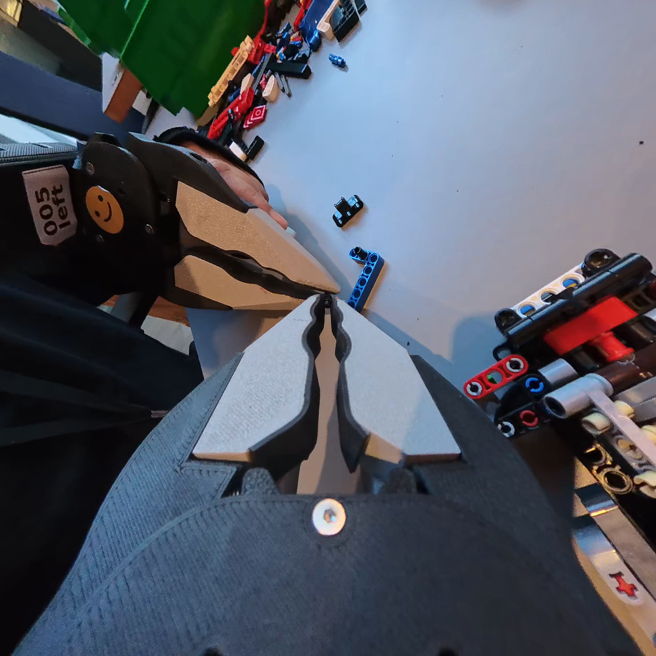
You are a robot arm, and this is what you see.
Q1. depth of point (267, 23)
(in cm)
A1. 33.8 cm

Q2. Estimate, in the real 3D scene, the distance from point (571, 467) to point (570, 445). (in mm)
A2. 16 mm

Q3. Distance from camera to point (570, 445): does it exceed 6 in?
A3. No

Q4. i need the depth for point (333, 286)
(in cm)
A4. 15.6 cm

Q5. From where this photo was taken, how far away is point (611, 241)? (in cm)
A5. 11.2 cm

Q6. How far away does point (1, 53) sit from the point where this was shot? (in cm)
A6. 86.3 cm

